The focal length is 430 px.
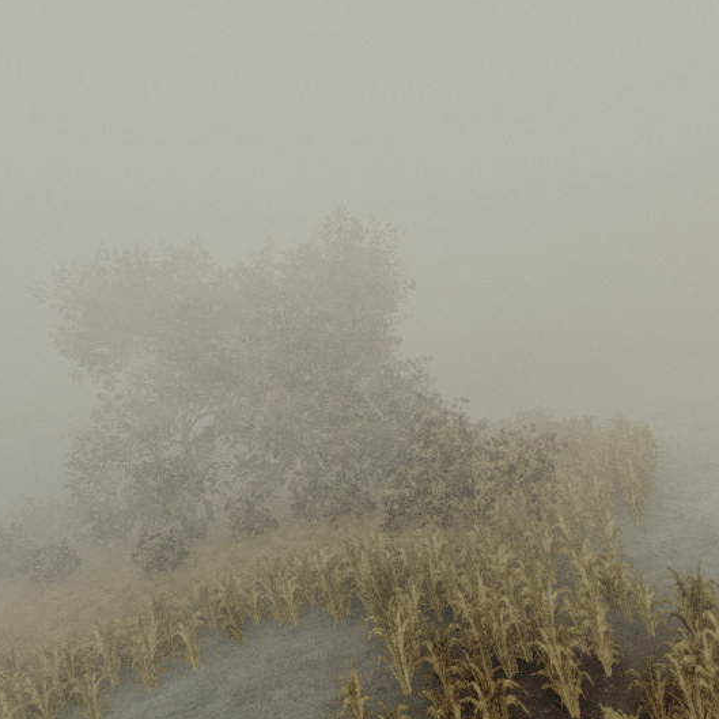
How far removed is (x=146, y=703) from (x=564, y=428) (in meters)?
22.9

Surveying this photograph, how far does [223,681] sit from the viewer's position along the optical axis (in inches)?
451

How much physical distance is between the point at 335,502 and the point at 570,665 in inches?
539

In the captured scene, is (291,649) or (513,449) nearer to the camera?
(291,649)

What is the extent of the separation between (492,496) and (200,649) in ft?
35.4

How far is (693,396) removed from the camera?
3365cm

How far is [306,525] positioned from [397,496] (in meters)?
5.62

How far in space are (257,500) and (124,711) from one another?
11634 mm

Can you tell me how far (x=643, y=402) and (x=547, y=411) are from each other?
887 cm

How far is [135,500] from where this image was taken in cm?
2456

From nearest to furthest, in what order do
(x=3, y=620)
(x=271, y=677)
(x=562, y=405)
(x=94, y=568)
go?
1. (x=271, y=677)
2. (x=3, y=620)
3. (x=94, y=568)
4. (x=562, y=405)

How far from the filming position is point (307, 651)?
11.9 metres

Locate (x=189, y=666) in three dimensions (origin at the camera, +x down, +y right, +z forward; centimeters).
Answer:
(897, -497, 1250)

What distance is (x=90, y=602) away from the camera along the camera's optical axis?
18427 mm

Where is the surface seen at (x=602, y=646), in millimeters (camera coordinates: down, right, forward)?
(5743, 4853, 8751)

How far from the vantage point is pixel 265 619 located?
46.7ft

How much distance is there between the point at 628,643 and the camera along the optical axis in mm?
9518

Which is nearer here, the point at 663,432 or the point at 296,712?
the point at 296,712

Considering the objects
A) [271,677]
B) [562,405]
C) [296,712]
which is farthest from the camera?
[562,405]

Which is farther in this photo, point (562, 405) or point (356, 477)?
point (562, 405)

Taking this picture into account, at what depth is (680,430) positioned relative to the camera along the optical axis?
25.1m

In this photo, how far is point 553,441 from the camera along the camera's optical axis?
19.0 metres

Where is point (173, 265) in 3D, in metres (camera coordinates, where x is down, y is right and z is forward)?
(-5.61, -11.23, 25.97)
